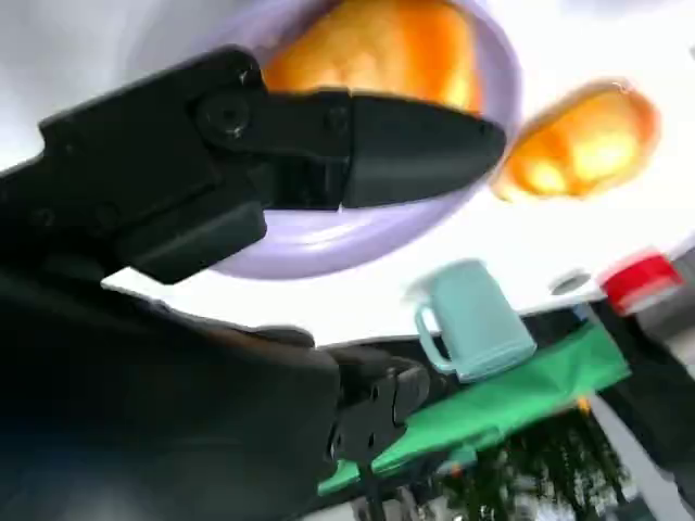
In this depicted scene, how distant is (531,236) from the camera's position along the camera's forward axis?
0.423 metres

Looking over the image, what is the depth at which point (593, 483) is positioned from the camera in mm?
3539

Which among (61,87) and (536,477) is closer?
(61,87)

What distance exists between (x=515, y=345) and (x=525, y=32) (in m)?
0.263

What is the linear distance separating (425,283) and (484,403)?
53.9 cm

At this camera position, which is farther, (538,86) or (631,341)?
(631,341)

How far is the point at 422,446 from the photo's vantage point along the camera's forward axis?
86.6cm

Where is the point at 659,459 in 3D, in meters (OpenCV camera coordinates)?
(0.823, 0.516, 1.112)

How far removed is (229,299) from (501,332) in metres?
0.240

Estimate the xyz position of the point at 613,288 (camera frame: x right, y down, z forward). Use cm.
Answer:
(38.3, 3.4, 61.0)

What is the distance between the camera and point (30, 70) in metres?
0.155

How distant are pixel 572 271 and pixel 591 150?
334mm

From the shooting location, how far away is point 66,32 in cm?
14.9

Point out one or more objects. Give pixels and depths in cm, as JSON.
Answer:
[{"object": "plate", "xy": [326, 233], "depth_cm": 28.3}, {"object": "loose bread", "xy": [582, 147], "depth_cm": 26.2}]

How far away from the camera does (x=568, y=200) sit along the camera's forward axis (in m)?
0.375

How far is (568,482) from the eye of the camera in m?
3.594

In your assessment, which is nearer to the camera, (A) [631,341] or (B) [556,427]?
(A) [631,341]

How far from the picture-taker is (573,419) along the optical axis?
12.206 ft
